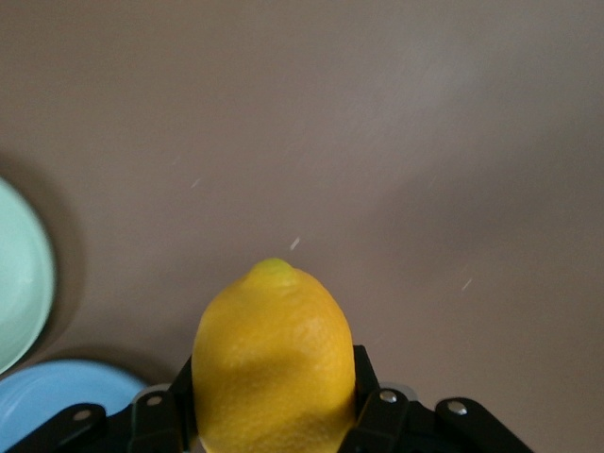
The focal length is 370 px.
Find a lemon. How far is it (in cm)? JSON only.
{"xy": [274, 356], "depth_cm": 10.8}
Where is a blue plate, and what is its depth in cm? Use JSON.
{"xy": [47, 387], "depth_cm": 31.1}
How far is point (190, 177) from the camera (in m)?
0.32
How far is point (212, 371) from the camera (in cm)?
11.3
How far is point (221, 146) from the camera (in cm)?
31.7
